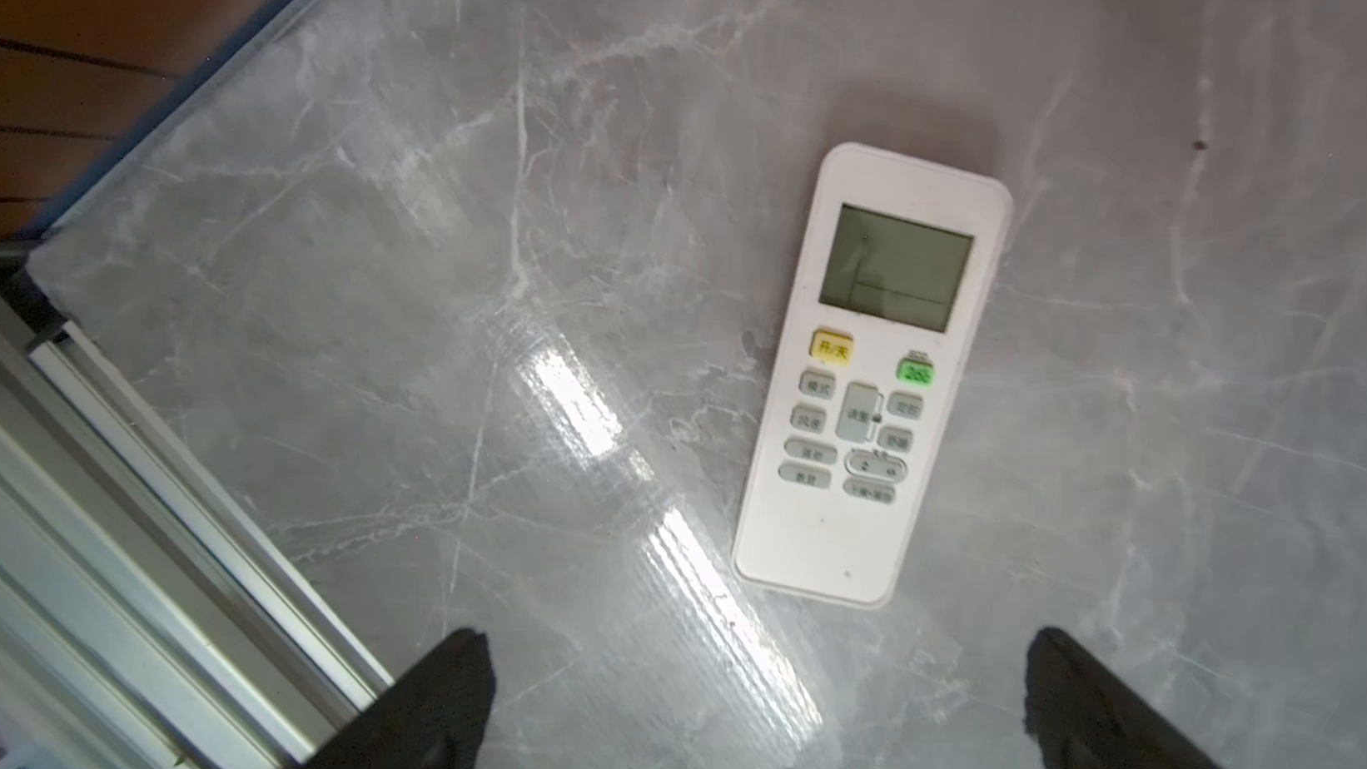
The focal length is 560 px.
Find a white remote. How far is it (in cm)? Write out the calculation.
Location: (872, 371)
Opposite edges: (813, 598), (923, 160)
Size in pixels = √((923 - 813)² + (598 - 160)²) = 452 px
True size ≈ 13.1 cm
Depth = focal length × true size / size in pixels = 560 × 13.1 / 452 = 16.2 cm
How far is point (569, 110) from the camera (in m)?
0.165
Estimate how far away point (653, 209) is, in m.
0.171
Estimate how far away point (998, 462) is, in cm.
18.8
